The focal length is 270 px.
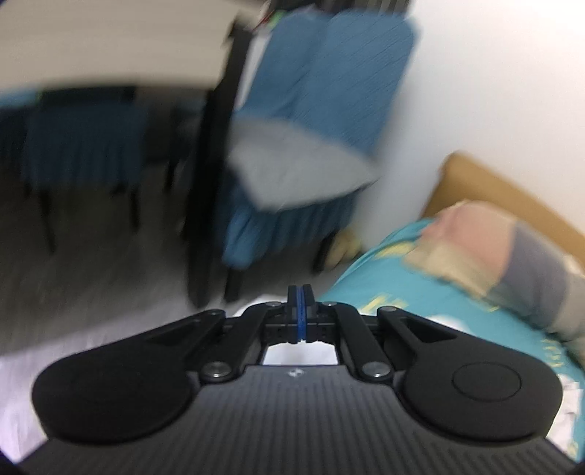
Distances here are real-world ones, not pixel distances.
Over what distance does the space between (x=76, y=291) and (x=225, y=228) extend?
0.499 m

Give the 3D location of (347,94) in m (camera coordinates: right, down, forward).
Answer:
(0.155, -0.408, 0.757)

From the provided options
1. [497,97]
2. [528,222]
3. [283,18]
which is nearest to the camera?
[528,222]

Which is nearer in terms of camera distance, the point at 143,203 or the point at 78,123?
the point at 78,123

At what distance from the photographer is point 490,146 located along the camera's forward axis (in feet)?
2.207

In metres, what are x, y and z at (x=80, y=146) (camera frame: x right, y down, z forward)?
(-0.608, -0.227, 0.558)

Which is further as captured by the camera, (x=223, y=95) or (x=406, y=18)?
(x=406, y=18)

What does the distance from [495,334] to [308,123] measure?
803 mm

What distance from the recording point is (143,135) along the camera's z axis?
68.9cm

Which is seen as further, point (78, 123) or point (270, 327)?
point (78, 123)

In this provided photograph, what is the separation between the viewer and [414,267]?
39.2cm

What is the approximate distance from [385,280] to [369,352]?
308 millimetres

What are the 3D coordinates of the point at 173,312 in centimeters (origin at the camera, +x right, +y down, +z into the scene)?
(-33.5, 23.2, 65.5)

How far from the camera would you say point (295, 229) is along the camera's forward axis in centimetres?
72.2

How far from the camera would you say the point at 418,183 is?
86.3 centimetres

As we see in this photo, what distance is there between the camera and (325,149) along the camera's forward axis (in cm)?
69.7

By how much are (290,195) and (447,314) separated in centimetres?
36.2

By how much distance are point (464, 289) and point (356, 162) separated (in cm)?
45.0

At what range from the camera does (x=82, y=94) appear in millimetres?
553

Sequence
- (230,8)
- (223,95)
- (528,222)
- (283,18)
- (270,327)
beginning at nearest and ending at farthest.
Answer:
(270,327) < (230,8) < (223,95) < (528,222) < (283,18)

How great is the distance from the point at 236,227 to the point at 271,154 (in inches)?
7.19

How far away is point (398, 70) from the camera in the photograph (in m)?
0.635

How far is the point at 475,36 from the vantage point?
0.592m
